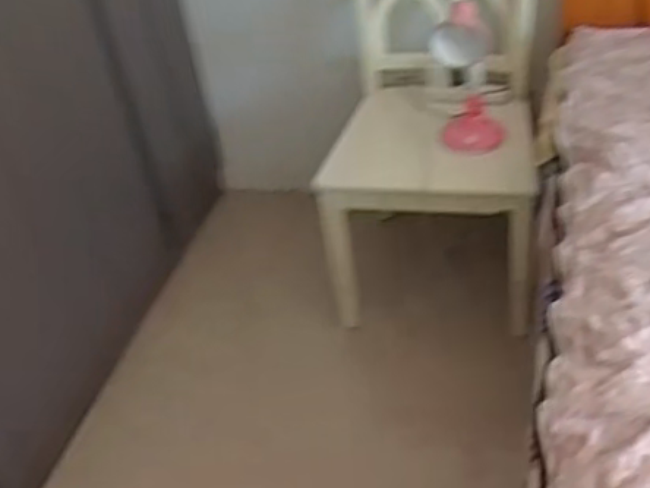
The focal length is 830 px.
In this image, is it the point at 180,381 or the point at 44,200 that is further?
the point at 180,381

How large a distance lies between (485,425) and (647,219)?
34.91 inches

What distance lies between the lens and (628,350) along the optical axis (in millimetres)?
1112

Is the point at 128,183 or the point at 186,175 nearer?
the point at 128,183

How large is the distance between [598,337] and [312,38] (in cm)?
145.0

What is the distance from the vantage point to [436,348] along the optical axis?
2032mm

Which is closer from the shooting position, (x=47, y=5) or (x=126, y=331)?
(x=47, y=5)

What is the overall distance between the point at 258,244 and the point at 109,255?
45.9cm

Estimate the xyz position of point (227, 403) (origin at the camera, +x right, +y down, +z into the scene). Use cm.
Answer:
(-22.3, 37.8, 202.4)

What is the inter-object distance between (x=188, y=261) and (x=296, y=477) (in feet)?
2.039

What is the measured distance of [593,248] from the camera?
4.333 feet

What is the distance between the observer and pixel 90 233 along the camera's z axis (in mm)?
1900

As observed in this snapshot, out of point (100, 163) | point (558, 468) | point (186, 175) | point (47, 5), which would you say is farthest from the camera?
point (186, 175)

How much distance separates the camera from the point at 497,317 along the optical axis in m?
1.984

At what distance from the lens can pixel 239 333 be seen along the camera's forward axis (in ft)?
7.042

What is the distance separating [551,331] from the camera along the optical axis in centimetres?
118.4

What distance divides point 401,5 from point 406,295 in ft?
2.287

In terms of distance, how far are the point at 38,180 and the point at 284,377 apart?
0.731m

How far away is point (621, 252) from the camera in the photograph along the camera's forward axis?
4.245 ft

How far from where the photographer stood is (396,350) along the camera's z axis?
80.14 inches

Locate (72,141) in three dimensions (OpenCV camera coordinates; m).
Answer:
(-0.509, -0.209, 1.842)

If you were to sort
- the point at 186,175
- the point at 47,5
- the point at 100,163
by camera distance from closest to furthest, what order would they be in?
the point at 47,5 < the point at 100,163 < the point at 186,175

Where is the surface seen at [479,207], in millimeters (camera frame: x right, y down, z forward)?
(331, -79, 1762)
